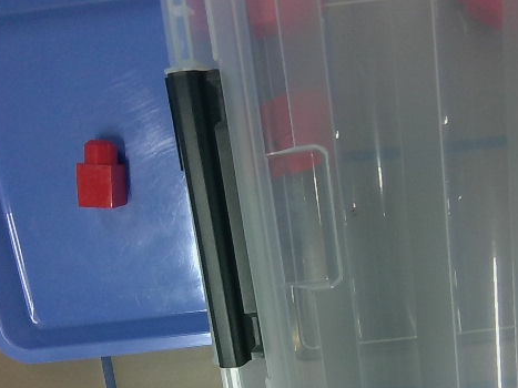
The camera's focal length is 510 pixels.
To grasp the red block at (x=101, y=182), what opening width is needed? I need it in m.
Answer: Best guess: 0.039 metres.
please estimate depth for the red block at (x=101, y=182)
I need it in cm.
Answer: It's roughly 44.3 centimetres from the lens.
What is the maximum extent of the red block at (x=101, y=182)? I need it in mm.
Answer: Around 59 millimetres, longest side.
